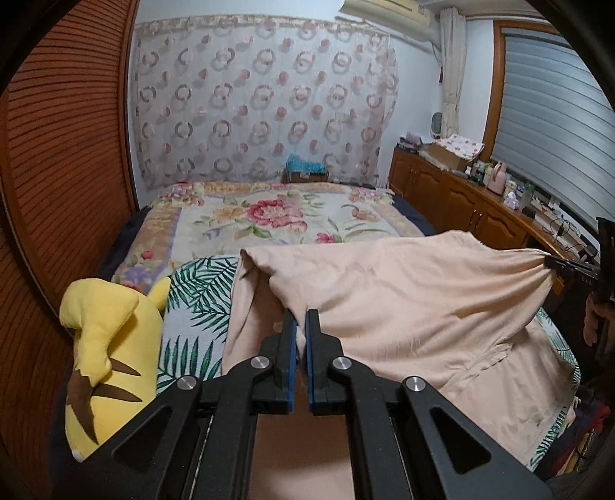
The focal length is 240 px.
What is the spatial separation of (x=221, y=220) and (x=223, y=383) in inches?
36.96

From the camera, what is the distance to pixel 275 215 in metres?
1.026

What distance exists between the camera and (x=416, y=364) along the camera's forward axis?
126mm

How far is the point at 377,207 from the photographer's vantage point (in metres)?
1.230

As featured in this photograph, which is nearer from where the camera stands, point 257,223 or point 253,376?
point 253,376

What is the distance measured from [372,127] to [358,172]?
17.45 inches

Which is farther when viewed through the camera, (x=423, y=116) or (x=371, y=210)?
(x=423, y=116)

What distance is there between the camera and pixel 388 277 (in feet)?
0.530

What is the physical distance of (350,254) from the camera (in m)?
0.171

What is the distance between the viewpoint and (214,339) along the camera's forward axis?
9.19 inches

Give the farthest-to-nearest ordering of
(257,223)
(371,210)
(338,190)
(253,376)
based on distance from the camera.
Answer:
(338,190) → (371,210) → (257,223) → (253,376)

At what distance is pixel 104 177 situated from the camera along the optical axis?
2.087ft

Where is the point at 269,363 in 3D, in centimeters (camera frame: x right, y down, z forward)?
(-1.1, 3.6, 7.7)

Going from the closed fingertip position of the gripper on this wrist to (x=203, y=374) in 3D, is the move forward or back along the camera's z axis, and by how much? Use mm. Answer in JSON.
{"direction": "forward", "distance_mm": 68}

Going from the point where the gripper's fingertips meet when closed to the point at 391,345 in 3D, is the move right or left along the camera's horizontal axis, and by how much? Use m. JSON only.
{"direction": "right", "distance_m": 0.055}

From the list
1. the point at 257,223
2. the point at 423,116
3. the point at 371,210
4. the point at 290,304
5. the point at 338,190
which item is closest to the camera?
the point at 290,304

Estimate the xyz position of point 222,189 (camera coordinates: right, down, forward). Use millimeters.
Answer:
(-418, -368, 1178)

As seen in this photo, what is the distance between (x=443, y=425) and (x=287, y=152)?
1977 millimetres

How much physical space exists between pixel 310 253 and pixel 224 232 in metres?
0.757

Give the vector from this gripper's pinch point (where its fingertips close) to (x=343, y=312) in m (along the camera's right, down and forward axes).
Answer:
(0.026, -0.003, 0.009)

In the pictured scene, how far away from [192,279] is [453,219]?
1.666m

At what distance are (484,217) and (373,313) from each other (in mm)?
1518

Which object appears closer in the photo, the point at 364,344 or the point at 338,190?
the point at 364,344

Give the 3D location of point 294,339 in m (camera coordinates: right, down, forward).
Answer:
(-0.003, 0.034, 0.096)

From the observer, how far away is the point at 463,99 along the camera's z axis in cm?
139.3

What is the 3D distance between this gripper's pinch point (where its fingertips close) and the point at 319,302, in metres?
0.016

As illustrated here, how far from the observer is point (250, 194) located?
1.185 m
